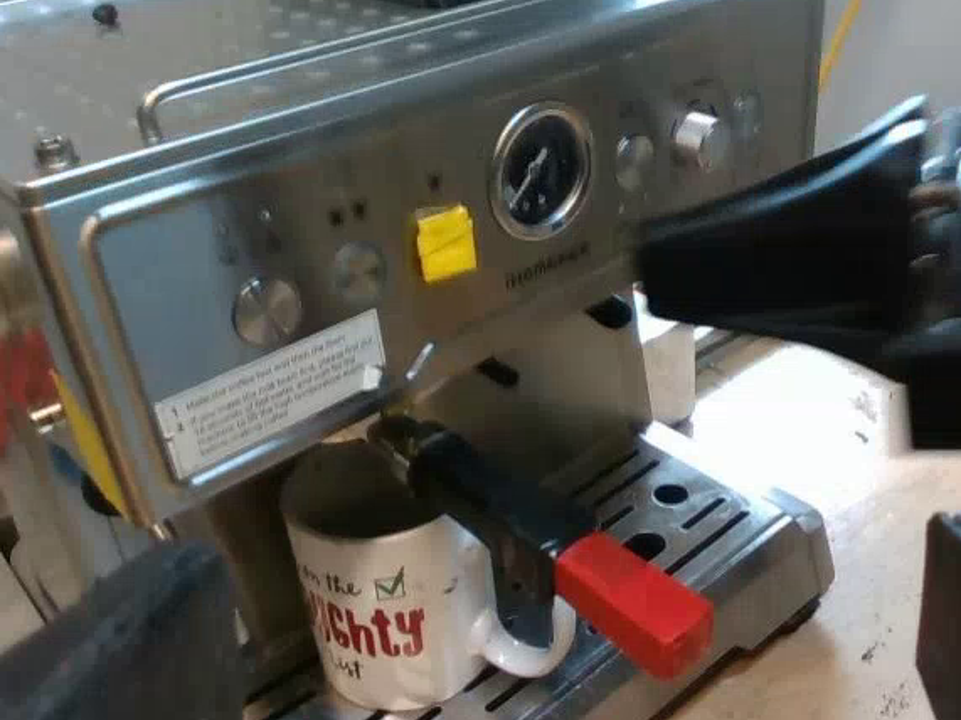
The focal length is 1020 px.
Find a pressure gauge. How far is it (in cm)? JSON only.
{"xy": [541, 169], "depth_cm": 33.0}
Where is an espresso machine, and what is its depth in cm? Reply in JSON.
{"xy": [337, 197], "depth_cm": 28.0}
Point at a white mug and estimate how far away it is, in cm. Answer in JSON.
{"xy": [379, 618], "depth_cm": 40.2}
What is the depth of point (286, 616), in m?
0.462
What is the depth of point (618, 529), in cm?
51.8
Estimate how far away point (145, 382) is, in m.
0.261
